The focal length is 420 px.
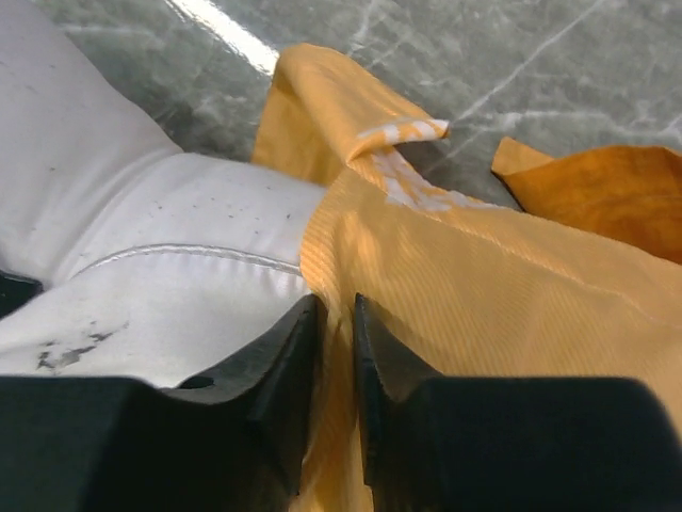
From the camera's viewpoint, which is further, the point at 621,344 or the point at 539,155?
the point at 539,155

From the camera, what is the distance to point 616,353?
14.5 cm

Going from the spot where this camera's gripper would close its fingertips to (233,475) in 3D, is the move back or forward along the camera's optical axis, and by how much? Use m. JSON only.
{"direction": "back", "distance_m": 0.090}

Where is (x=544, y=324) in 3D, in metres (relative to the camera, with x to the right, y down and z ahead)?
(0.069, 0.025, 0.148)

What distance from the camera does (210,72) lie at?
0.34 metres

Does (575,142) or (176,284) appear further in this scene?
(575,142)

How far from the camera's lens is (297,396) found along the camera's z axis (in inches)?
4.08

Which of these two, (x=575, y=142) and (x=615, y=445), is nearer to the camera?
(x=615, y=445)

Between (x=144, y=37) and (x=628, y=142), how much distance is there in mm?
412

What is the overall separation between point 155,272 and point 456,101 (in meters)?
0.29

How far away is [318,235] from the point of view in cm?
14.8

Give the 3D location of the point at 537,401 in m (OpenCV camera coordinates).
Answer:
(0.015, 0.012, 0.033)

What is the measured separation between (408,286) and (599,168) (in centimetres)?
23.6

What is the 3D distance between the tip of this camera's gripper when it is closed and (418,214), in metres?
0.05

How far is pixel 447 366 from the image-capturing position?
134 millimetres

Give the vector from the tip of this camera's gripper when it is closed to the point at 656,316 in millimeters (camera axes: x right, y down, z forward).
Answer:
(124, 6, 11)

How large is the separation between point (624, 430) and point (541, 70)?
0.38m

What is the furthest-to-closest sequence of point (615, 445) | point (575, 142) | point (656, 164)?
point (575, 142)
point (656, 164)
point (615, 445)

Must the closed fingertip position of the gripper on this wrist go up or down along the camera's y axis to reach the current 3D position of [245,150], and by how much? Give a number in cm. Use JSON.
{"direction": "up", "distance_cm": 10.6}

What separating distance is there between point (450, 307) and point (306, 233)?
57 mm

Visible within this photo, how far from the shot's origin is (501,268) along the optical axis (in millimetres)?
161

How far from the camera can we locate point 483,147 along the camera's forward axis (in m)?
0.35

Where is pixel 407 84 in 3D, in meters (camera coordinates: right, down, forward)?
(0.048, -0.139, 0.343)

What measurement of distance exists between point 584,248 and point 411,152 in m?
0.20

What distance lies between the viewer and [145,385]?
0.04 metres

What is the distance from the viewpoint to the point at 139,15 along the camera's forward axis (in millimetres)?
335

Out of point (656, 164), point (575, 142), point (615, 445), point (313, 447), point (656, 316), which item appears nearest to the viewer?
point (615, 445)
